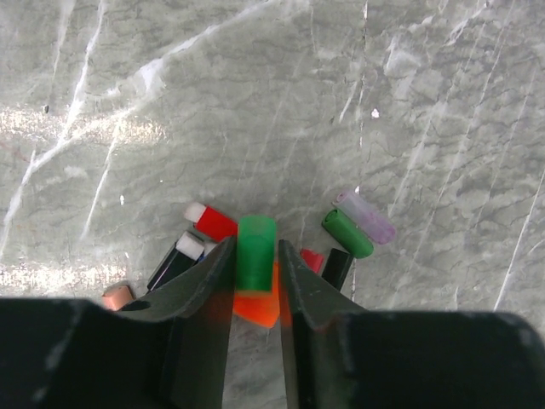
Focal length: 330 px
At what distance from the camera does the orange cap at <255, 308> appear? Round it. About 7 inches from the camera.
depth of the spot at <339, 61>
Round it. It's 7 inches away.
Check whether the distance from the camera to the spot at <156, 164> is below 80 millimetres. No
